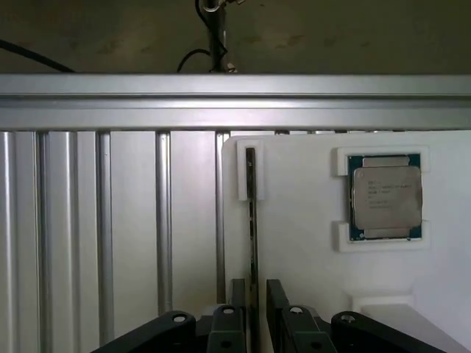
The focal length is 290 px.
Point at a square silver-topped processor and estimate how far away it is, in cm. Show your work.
Pixel: (386, 193)
Edges: (352, 199), (421, 196)
Size in the image = √((421 - 352)² + (199 - 196)²) = 69 px
Actual size ≈ 4.2 cm
Distance from the camera = focal length × actual size / size in the image = 290 × 4.2 / 69 = 17.7 cm
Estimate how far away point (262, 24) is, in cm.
105.8
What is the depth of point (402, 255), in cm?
18.7
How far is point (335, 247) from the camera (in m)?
0.186
